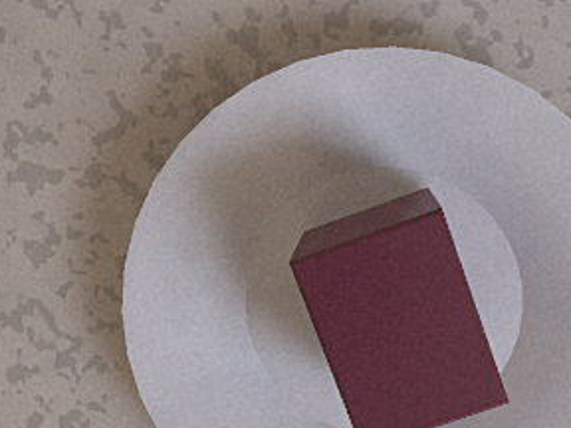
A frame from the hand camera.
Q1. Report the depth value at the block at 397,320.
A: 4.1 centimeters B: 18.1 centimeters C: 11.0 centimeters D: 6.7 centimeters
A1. B

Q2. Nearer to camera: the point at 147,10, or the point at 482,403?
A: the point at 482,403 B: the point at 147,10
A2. A

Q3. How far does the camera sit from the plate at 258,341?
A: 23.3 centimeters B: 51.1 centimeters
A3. A

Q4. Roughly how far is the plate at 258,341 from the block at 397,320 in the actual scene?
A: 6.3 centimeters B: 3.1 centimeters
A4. A

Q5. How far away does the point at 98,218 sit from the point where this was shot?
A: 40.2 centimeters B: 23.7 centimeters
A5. B

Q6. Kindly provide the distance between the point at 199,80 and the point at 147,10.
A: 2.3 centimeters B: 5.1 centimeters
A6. A

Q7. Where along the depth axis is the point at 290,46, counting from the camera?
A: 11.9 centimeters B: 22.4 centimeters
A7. B

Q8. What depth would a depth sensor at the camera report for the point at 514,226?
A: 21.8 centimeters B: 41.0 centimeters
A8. A

